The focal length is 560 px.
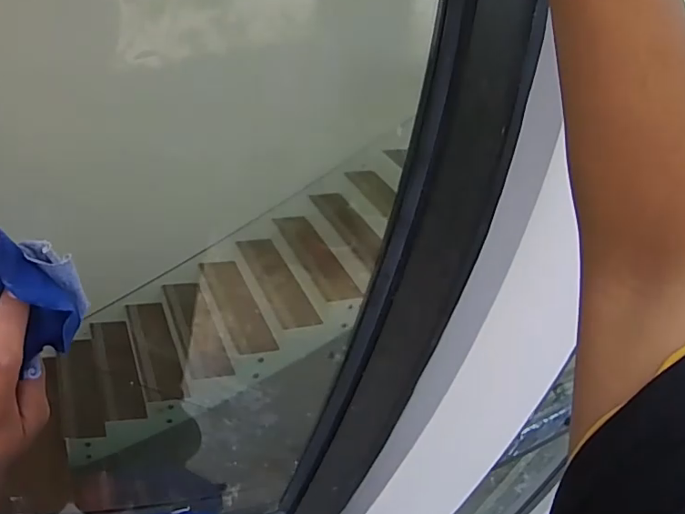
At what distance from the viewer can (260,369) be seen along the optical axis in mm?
3173

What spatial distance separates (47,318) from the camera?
278 millimetres

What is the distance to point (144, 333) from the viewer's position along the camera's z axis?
342.7 centimetres

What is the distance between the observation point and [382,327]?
0.432 metres

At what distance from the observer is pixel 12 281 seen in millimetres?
242

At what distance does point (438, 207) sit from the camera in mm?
380

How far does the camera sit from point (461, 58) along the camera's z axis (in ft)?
1.077
